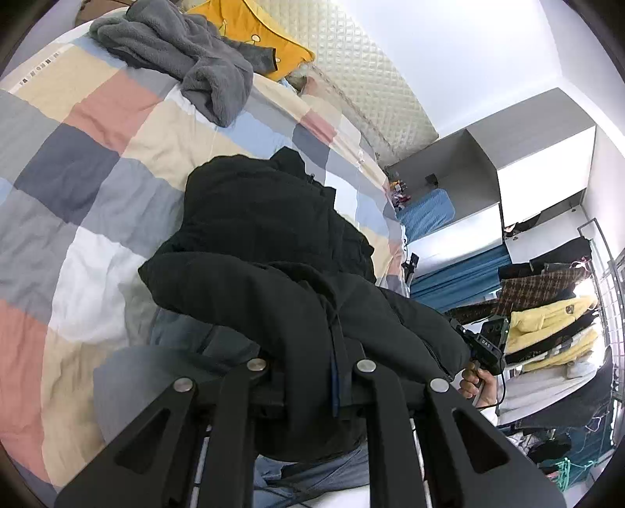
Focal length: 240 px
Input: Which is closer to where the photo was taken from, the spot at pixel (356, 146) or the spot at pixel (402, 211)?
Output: spot at pixel (356, 146)
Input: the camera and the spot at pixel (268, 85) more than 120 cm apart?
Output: No
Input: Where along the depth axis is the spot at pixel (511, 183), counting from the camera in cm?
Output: 109.4
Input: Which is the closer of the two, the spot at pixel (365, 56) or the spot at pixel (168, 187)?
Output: spot at pixel (168, 187)
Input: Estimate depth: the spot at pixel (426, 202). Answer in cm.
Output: 130.5
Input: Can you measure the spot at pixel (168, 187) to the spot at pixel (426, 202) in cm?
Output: 135.7
